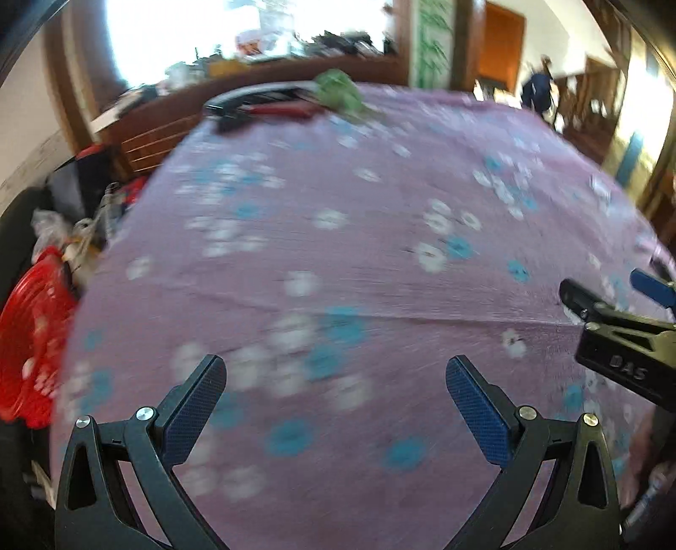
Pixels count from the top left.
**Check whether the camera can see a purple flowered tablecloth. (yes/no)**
Yes

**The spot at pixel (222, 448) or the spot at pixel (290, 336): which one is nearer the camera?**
The spot at pixel (222, 448)

